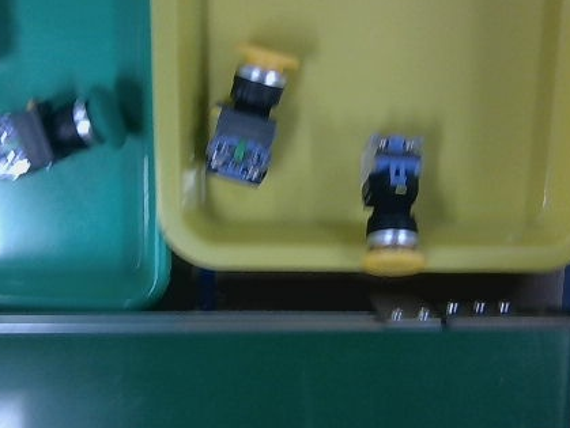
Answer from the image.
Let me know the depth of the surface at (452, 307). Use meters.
about 0.347 m
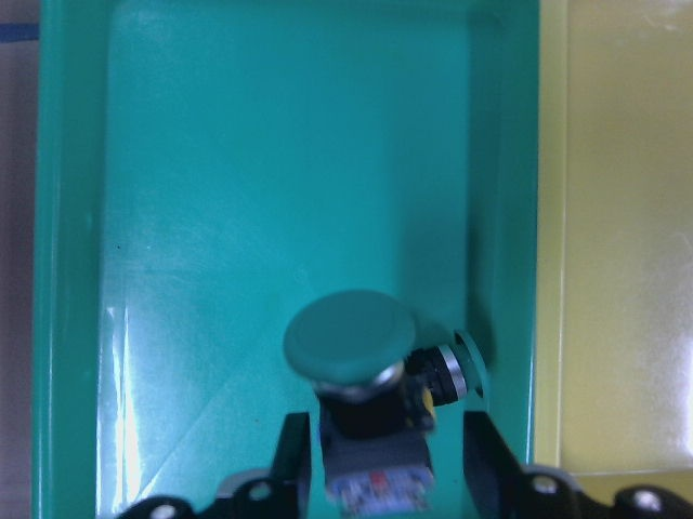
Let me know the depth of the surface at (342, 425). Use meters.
about 0.144 m
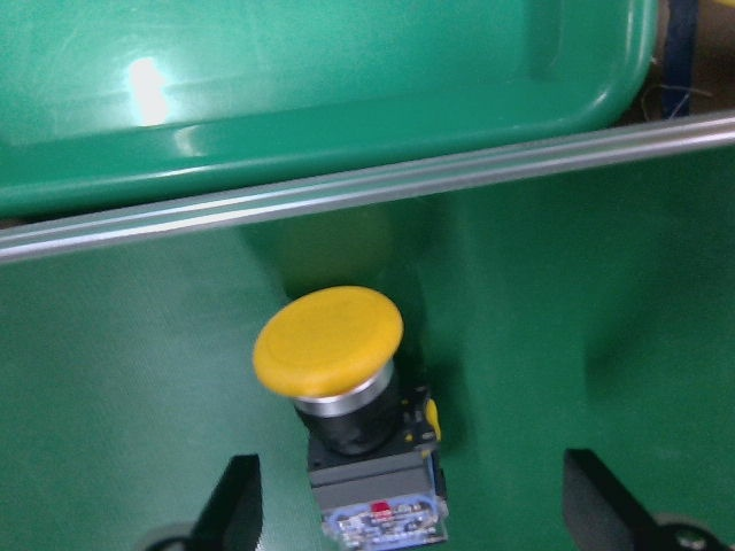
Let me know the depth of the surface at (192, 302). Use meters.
about 0.154 m
